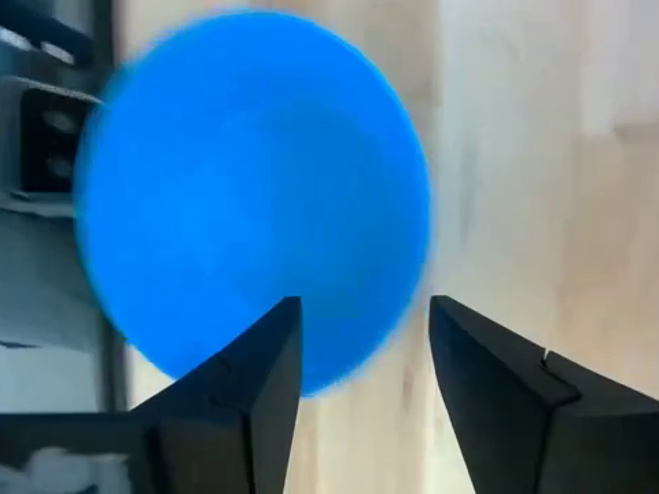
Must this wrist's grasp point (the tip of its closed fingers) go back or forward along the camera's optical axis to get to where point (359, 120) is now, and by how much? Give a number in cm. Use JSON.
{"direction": "forward", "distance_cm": 3.6}

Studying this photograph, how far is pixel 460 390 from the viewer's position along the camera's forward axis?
3.44 inches

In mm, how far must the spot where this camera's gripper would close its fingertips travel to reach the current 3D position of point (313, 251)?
69

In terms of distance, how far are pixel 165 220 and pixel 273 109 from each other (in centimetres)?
6.2

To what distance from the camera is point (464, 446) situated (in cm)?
8.7

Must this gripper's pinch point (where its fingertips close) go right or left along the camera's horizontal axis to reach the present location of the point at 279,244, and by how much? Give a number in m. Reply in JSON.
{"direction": "left", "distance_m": 0.032}

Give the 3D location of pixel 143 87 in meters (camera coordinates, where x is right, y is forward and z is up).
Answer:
(-0.061, 0.147, 0.053)

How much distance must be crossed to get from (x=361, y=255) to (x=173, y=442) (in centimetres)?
13.1

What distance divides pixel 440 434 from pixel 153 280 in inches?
4.79

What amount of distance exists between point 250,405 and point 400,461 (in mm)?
134

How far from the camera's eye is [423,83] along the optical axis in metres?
0.158

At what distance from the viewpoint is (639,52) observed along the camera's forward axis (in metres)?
0.136

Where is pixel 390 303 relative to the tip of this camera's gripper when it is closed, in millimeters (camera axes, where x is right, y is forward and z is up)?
(6, 21, 2)

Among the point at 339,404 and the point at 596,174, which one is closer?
the point at 596,174

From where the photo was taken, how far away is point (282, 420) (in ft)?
0.264

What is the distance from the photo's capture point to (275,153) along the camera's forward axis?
0.175 meters

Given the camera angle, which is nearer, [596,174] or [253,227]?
[596,174]

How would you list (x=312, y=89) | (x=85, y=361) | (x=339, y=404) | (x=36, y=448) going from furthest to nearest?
1. (x=85, y=361)
2. (x=339, y=404)
3. (x=312, y=89)
4. (x=36, y=448)

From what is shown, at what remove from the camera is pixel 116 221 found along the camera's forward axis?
0.523ft

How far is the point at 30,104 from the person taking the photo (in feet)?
0.533

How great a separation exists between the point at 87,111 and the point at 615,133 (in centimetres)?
19.6

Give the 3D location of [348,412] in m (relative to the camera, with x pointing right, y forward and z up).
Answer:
(0.007, 0.178, -0.066)

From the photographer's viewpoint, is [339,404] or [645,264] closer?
[645,264]

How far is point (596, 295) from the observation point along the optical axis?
14.5 centimetres

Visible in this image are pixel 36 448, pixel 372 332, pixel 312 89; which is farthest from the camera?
pixel 312 89

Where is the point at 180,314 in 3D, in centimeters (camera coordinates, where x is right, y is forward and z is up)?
(-5.6, 16.8, -2.5)
